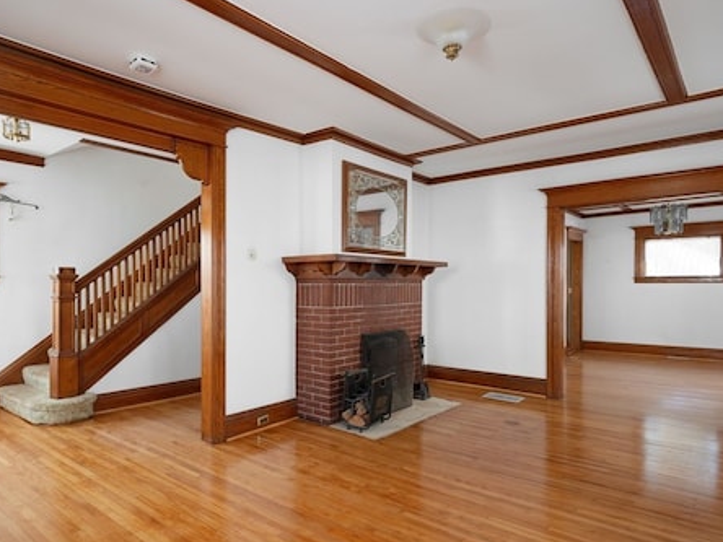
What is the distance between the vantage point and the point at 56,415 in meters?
4.10

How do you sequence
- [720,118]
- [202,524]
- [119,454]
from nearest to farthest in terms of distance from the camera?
[202,524]
[119,454]
[720,118]

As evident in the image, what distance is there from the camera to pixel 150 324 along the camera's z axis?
5.10 meters

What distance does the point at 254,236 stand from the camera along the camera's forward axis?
4166 mm

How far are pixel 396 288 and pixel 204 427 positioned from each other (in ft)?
8.19

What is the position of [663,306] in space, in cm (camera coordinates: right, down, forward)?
(518, 63, 885)

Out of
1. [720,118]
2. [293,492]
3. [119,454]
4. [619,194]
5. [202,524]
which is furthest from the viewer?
[619,194]

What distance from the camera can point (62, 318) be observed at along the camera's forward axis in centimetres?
435

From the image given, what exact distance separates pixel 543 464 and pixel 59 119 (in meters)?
3.99

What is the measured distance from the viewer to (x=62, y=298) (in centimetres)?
439

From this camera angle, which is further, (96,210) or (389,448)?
(96,210)

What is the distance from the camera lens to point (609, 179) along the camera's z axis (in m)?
5.35

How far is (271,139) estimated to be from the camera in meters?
4.32

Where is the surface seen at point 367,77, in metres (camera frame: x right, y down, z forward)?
(0.02, -1.31, 3.29)

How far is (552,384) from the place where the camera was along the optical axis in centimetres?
553

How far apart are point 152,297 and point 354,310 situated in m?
2.30

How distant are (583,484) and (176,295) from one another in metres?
4.29

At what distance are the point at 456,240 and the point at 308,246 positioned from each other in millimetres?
2477

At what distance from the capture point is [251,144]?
13.6 feet

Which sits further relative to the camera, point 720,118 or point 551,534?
point 720,118

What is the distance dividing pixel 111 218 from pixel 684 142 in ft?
20.7

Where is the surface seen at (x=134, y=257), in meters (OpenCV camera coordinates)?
(-2.57, -0.15, 5.22)
